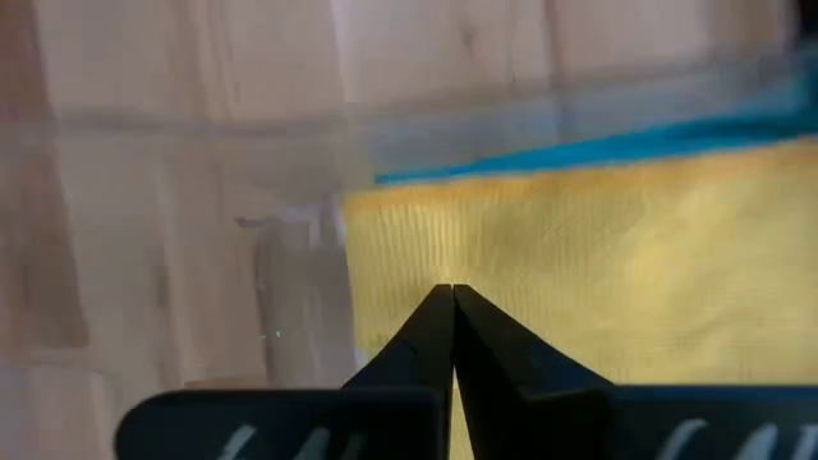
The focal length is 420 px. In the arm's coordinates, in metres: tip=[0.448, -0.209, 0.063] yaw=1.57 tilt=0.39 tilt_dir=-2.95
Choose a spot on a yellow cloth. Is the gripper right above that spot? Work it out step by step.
Yellow cloth: at (703, 237)
Where the gripper would land: (449, 279)
Gap right in the picture ≈ 0.092 m
Gap up in the picture ≈ 0.018 m
Picture right, in the arm's axes = (cos(yaw), sin(yaw)) = (cos(1.57), sin(1.57)) = (0.001, 1.000)
Picture up, in the arm's axes = (-sin(yaw), cos(yaw)) = (-1.000, 0.001)
Move = gap right × picture right + gap up × picture up = 0.092 × (0.001, 1.000) + 0.018 × (-1.000, 0.001) = (-0.018, 0.092) m
New position = tip + move = (0.448, -0.209) + (-0.018, 0.092) = (0.430, -0.117) m
Length of the move = √((-0.018)² + 0.092²) = 0.094 m
Lined up (within 0.02 m)? 0.094 ≥ 0.02, so no
